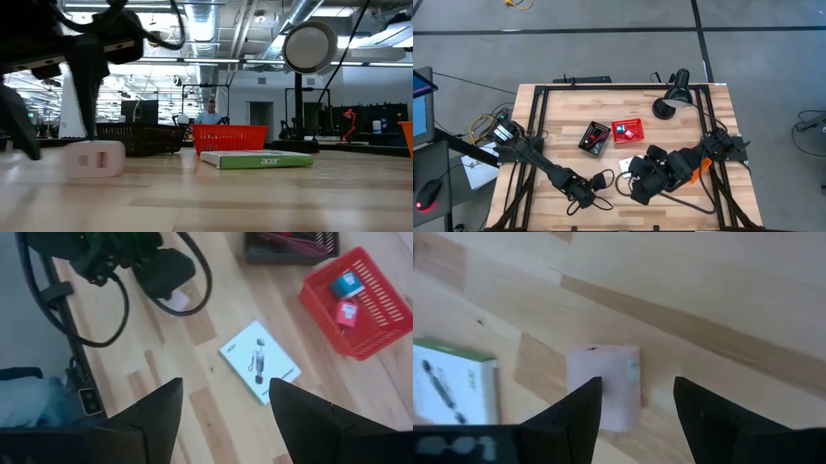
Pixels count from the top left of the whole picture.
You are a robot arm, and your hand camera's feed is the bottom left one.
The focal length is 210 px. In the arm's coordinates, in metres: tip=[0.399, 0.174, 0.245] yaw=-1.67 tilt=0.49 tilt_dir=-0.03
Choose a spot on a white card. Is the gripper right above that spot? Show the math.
White card: at (259, 361)
Spot straight below the gripper: (218, 378)
Offset right in the picture ≈ 0.071 m
Offset up in the picture ≈ 0.028 m
Picture right, in the arm's axes = (cos(yaw), sin(yaw)) = (cos(-1.67), sin(-1.67)) = (-0.099, -0.995)
Picture up, in the arm's axes = (-sin(yaw), cos(yaw)) = (0.995, -0.099)
Move = offset right × picture right + offset up × picture up = 0.071 × (-0.099, -0.995) + 0.028 × (0.995, -0.099) = (0.021, -0.073) m
Goal = tip + move = (0.399, 0.174) + (0.021, -0.073) = (0.420, 0.101) m
Length of the move = √(0.021² + (-0.073)²) = 0.076 m
Lined up (within 0.02 m)? 0.076 ≥ 0.02, so no
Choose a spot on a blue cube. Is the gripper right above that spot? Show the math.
Blue cube: at (346, 281)
Spot straight below the gripper: (218, 378)
Offset right in the picture ≈ 0.216 m
Offset up in the picture ≈ 0.163 m
Picture right, in the arm's axes = (cos(yaw), sin(yaw)) = (cos(-1.67), sin(-1.67)) = (-0.099, -0.995)
Picture up, in the arm's axes = (-sin(yaw), cos(yaw)) = (0.995, -0.099)
Move = offset right × picture right + offset up × picture up = 0.216 × (-0.099, -0.995) + 0.163 × (0.995, -0.099) = (0.141, -0.231) m
Goal = tip + move = (0.399, 0.174) + (0.141, -0.231) = (0.540, -0.057) m
Length of the move = √(0.141² + (-0.231)²) = 0.271 m
Lined up (within 0.02 m)? 0.271 ≥ 0.02, so no
